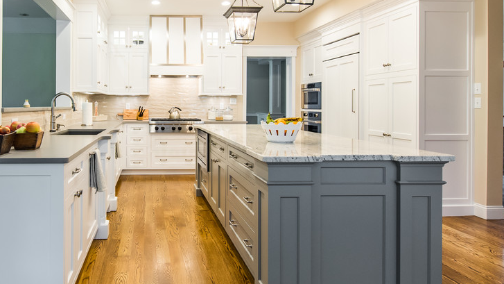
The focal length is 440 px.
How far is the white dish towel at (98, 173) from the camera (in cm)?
312.5
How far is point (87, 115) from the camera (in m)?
5.012
